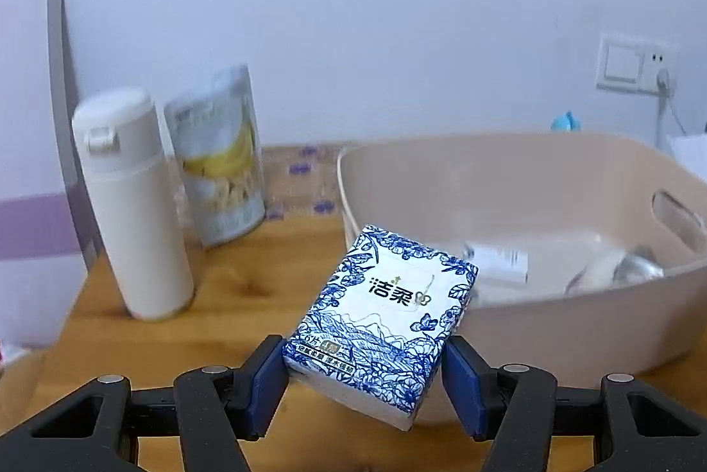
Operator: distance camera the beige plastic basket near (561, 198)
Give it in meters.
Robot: 0.436 m.
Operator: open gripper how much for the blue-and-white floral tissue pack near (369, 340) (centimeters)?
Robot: 4.2 cm.
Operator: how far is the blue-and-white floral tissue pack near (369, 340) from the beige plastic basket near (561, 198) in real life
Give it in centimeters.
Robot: 35.6 cm.
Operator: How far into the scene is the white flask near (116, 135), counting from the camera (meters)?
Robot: 0.280 m.
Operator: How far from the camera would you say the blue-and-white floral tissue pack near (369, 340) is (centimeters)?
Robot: 14.1 cm.
